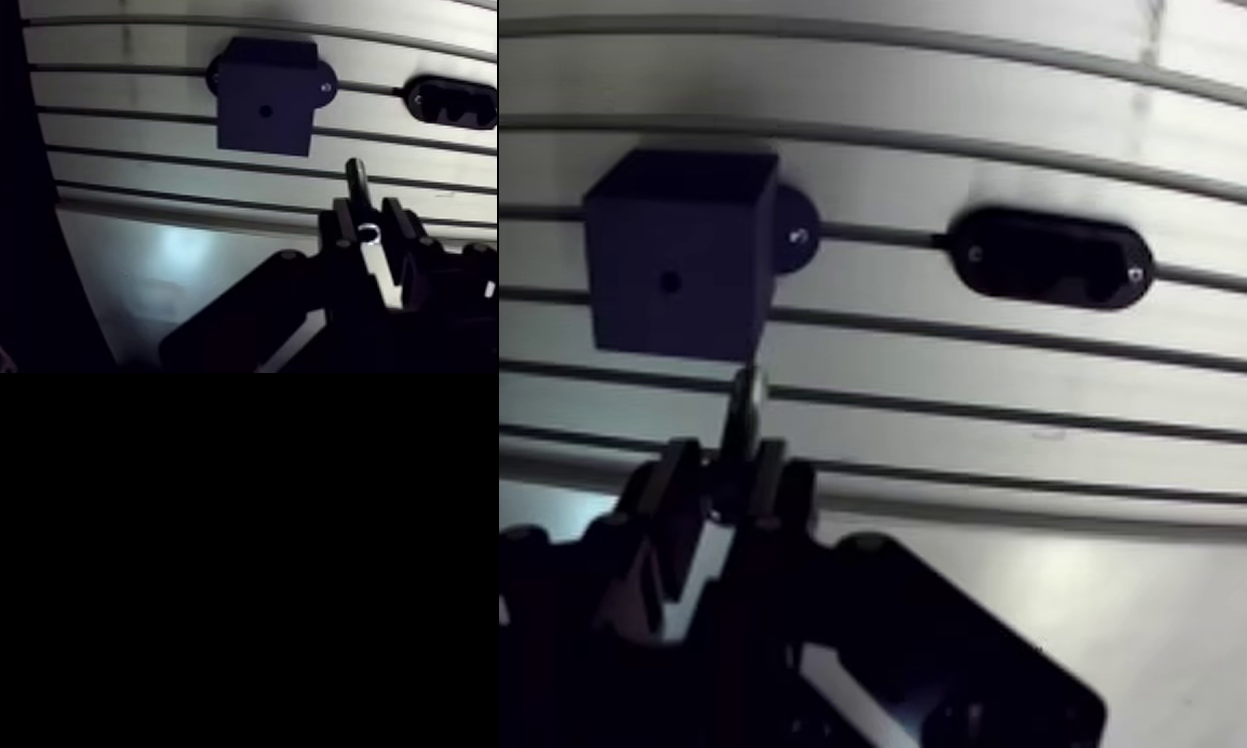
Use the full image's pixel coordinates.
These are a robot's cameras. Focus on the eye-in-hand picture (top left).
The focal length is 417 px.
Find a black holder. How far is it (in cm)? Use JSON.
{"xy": [455, 102], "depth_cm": 35.5}
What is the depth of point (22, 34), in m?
0.344
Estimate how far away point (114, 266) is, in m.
0.512
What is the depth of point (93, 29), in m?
0.345
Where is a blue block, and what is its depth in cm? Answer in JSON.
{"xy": [265, 98], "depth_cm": 30.7}
